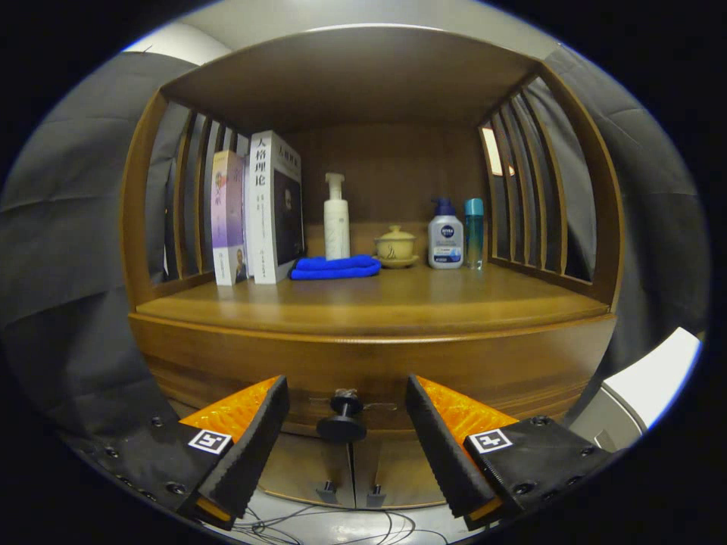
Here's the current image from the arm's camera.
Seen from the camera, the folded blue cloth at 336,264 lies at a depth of 37 centimeters.
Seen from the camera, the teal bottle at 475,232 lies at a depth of 41 centimeters.
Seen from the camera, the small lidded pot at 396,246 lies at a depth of 42 centimeters.
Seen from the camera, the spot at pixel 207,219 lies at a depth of 35 centimeters.
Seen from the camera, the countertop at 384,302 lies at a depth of 24 centimeters.
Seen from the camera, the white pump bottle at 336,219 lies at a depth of 41 centimeters.
